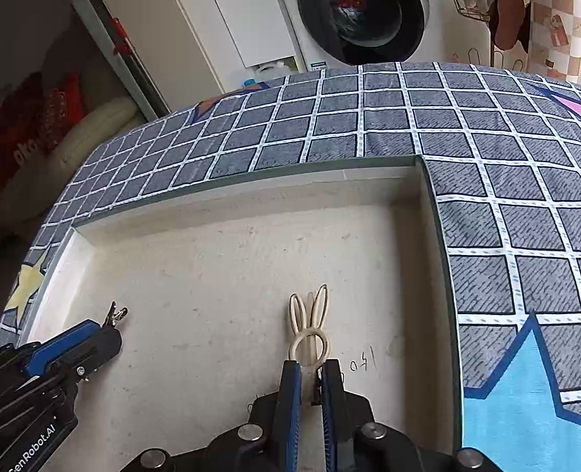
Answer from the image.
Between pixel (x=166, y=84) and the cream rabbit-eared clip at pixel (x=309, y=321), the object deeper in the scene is pixel (x=166, y=84).
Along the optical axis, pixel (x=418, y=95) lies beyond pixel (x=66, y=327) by 50 mm.
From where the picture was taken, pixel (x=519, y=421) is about 90 mm away.
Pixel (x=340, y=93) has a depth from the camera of 297 mm.
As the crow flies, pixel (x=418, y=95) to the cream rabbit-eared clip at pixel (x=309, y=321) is 237 mm.
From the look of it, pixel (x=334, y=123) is 261 mm from the camera.
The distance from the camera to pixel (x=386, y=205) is 179 mm.
